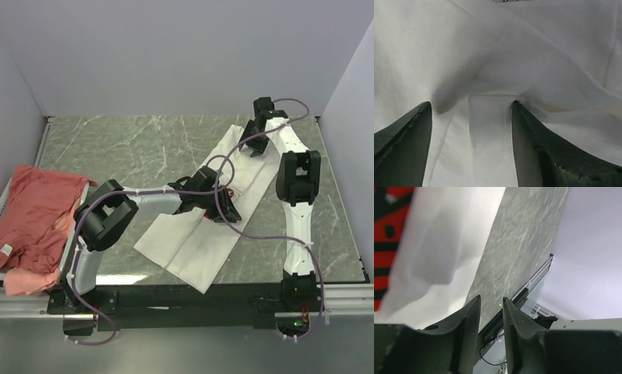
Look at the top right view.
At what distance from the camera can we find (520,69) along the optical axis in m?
0.134

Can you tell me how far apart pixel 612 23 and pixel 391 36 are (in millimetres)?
102

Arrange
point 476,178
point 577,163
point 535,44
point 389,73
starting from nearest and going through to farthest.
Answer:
point 577,163 < point 535,44 < point 389,73 < point 476,178

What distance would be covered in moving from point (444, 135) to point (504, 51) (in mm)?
68

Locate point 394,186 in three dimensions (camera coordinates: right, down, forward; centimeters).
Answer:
(-3.2, 2.8, 8.8)

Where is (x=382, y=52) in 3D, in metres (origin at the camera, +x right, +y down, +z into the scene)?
(-0.060, -0.021, 0.143)

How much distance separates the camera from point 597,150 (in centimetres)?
15.3

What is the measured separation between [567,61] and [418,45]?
71 millimetres

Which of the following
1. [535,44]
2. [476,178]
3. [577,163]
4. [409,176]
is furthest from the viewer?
[476,178]

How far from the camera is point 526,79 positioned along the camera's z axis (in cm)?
13.6

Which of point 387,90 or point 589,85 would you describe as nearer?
point 589,85

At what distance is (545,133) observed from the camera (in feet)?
0.333

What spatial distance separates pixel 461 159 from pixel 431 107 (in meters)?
0.041

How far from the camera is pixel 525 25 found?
4.86 inches

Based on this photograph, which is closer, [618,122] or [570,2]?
[570,2]

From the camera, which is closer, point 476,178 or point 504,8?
point 504,8

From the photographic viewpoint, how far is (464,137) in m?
0.166

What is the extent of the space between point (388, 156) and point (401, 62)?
0.073 metres

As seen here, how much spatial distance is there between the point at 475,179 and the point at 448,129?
39 millimetres

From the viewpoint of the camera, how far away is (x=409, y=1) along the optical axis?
12.5 cm

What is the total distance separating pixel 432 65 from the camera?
0.140 metres

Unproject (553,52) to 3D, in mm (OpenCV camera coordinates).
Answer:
(24, -18, 128)

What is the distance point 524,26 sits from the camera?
124 millimetres
